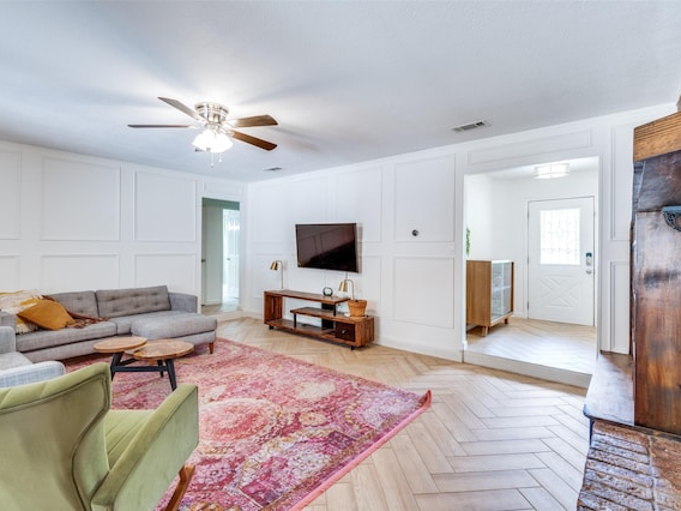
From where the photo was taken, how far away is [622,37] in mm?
1927

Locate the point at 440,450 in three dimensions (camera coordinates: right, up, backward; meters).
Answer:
(0.62, -1.22, -2.20)

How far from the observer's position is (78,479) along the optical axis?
1115 millimetres

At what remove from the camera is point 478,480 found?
191 centimetres

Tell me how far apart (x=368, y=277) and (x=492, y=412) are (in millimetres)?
2388

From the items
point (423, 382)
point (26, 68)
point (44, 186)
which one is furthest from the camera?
point (44, 186)

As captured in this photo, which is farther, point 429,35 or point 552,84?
point 552,84

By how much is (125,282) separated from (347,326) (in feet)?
10.3

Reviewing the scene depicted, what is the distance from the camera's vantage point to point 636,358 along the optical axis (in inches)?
60.3

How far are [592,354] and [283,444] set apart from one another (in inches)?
137

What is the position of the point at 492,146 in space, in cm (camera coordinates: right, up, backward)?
(159, 114, -369)

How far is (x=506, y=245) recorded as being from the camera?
20.1 feet

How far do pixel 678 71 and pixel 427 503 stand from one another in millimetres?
3046

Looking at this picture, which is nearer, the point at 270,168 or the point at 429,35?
the point at 429,35

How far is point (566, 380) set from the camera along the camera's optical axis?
10.6 feet

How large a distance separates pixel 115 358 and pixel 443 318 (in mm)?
3308

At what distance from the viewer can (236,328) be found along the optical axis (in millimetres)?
5471

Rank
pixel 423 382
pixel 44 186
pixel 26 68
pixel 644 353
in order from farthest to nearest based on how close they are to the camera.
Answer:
1. pixel 44 186
2. pixel 423 382
3. pixel 26 68
4. pixel 644 353

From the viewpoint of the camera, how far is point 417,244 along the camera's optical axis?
4281 mm

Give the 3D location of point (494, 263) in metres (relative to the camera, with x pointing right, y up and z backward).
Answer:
(2.16, -0.11, -4.94)

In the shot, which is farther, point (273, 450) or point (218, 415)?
point (218, 415)

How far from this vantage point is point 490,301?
477cm

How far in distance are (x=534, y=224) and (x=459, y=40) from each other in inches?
186
